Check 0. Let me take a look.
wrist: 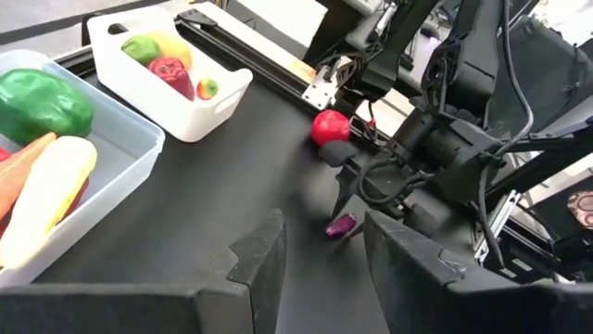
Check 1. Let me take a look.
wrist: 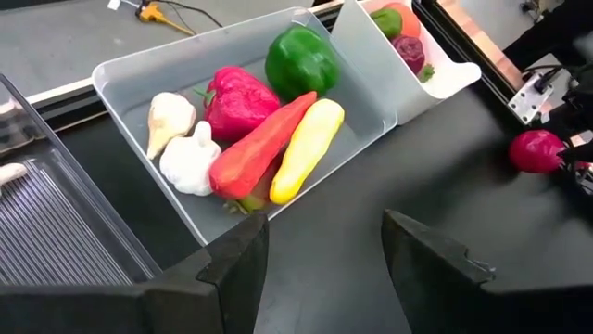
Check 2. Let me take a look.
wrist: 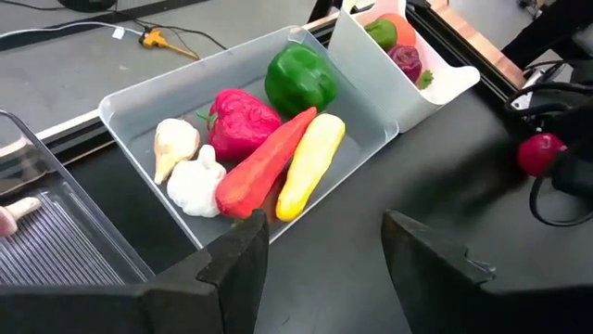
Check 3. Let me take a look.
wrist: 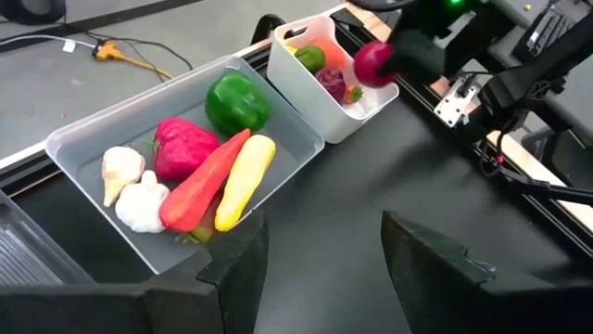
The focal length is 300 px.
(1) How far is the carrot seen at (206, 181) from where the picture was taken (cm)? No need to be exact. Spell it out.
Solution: thirty-two centimetres
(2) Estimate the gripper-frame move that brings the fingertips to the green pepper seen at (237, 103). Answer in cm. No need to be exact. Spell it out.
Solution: nine centimetres to the left, zero centimetres up and twenty-nine centimetres forward
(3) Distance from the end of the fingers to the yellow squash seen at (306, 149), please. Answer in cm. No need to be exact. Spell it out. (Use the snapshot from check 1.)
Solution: eighteen centimetres
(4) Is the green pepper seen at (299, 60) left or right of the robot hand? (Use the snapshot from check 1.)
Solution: left
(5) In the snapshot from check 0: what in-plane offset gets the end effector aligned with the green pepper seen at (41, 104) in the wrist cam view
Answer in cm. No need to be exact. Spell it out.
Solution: twenty-seven centimetres to the left and two centimetres up
